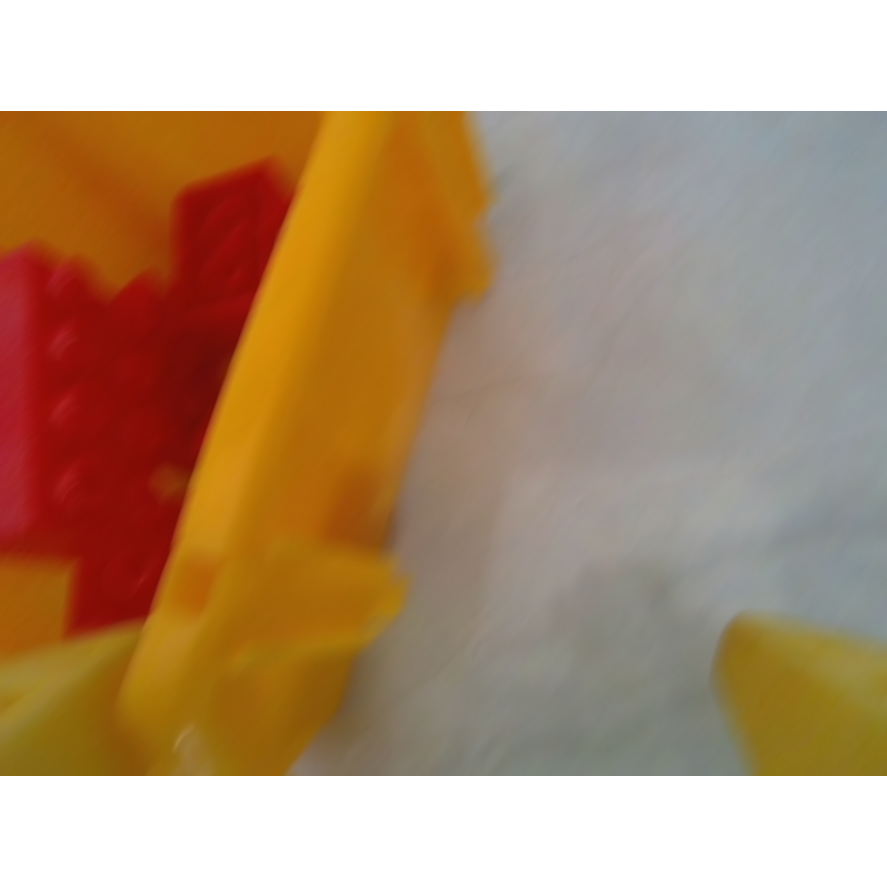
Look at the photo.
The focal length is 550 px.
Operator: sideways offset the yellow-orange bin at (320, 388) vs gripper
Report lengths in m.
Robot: left 0.021 metres
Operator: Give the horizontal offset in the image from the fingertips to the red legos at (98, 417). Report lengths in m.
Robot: left 0.071 metres
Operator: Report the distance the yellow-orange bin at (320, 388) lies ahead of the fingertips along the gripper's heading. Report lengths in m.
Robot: 0.019 metres
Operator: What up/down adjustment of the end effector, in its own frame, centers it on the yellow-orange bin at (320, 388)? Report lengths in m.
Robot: up 0.040 metres
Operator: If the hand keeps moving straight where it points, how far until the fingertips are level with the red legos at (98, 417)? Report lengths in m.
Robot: 0.033 metres
